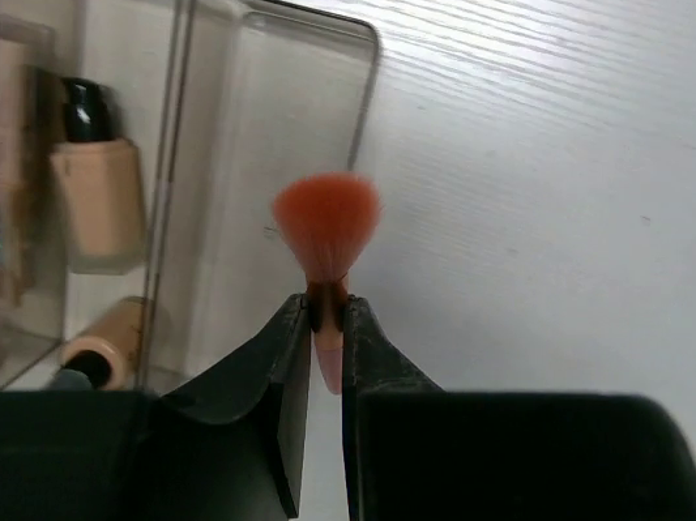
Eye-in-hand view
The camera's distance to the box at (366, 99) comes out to 26.2 centimetres.
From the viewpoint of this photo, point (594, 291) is 28.2 centimetres away.
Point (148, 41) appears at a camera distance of 26.3 centimetres.
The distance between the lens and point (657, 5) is 23.5 centimetres.
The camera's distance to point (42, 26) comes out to 26.0 centimetres.
